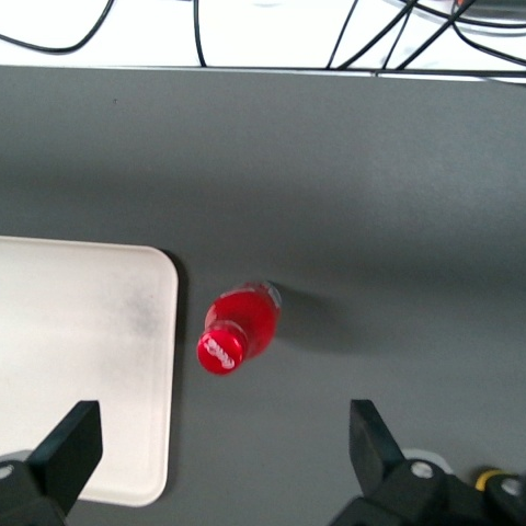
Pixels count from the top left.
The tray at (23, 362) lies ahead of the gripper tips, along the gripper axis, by 28 cm.
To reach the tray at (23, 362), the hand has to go left.
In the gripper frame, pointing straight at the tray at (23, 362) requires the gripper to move down.
